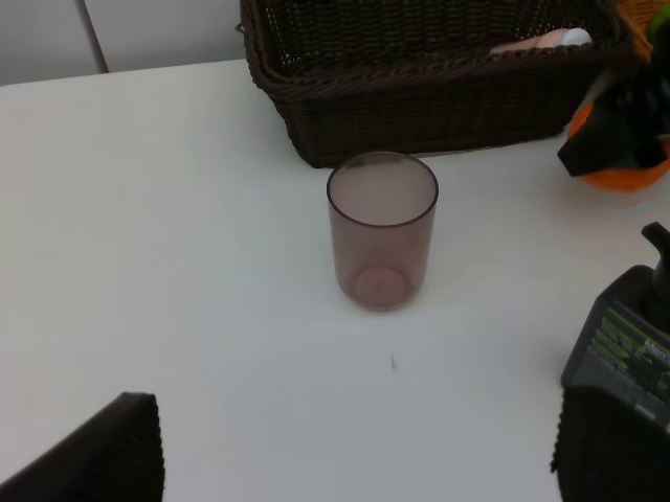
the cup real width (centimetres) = 6
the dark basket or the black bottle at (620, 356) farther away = dark basket
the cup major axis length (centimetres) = 11
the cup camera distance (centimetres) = 43
